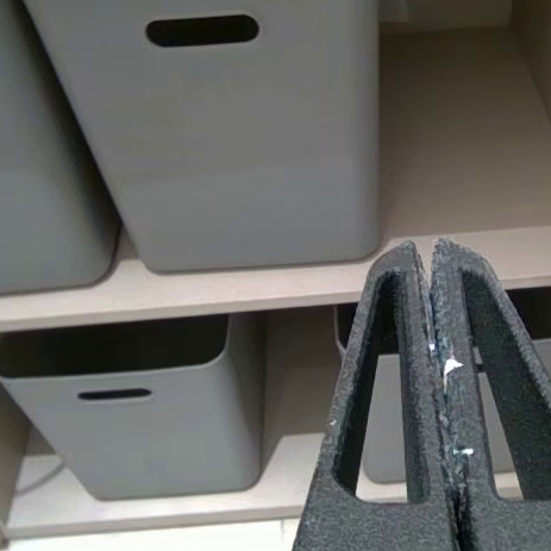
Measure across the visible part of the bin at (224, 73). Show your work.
True span: about 22.9 cm
Edges: (64, 85), (377, 63)
Span in the image = sqrt((377 - 64)^2 + (85 - 63)^2) = 314 px
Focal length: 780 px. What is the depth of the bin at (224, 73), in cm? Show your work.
Depth = focal length * true span / span in the image = 780 * 22.9 / 314 = 56.9 cm
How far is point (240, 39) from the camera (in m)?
0.559
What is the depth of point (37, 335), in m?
0.905
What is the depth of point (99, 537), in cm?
103.9
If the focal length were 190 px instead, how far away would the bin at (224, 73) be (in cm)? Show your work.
Depth = focal length * true span / span in the image = 190 * 22.9 / 314 = 13.9 cm
